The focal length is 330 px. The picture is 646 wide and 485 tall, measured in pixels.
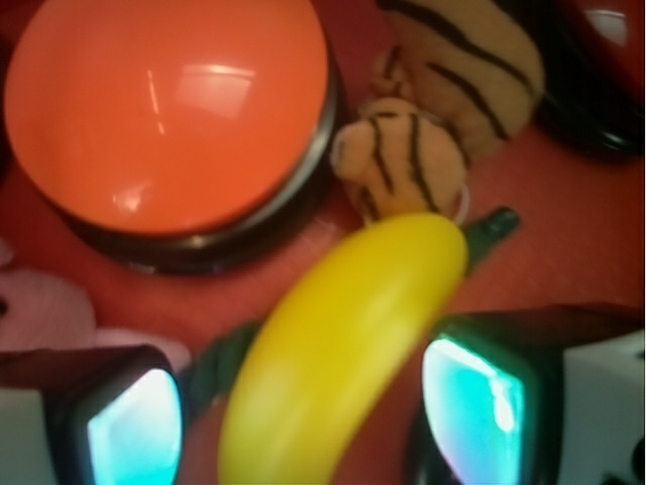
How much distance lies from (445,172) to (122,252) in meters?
0.07

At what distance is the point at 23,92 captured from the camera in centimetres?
6.2

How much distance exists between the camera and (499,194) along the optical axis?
0.323ft

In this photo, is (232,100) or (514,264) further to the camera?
(514,264)

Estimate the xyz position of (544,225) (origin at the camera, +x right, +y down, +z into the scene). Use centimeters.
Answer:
(7.3, -0.7, 9.9)

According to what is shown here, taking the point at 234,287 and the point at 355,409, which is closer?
the point at 355,409

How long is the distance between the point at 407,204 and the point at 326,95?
29mm

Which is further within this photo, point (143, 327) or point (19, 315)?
point (143, 327)

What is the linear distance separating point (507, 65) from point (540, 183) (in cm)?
5.3

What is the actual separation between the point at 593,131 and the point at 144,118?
0.12 m

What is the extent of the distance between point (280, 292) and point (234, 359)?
2.1cm

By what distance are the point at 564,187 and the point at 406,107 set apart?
0.226 ft

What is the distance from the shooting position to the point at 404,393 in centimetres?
9.2

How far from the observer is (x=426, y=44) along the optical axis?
0.06m

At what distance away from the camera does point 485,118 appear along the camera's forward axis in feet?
0.22

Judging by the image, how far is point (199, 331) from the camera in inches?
3.45

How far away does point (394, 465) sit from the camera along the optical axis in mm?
90

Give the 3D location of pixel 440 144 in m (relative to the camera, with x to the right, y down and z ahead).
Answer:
(0.028, -0.021, 0.069)

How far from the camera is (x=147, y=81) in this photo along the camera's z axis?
63 millimetres

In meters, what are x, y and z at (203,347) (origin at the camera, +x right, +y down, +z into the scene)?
(-0.027, 0.026, 0.087)

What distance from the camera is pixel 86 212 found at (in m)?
0.06
